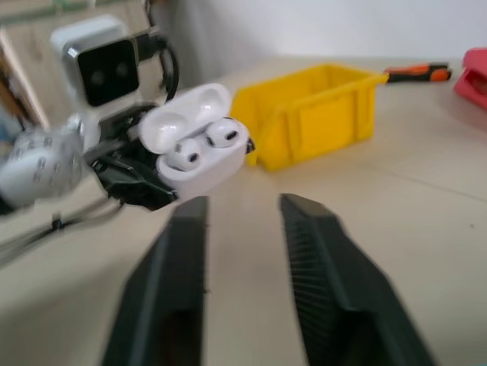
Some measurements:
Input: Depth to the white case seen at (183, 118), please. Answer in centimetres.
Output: roughly 17.4 centimetres
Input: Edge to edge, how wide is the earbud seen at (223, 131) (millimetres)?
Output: roughly 18 millimetres
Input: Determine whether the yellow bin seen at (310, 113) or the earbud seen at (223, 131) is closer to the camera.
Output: the earbud
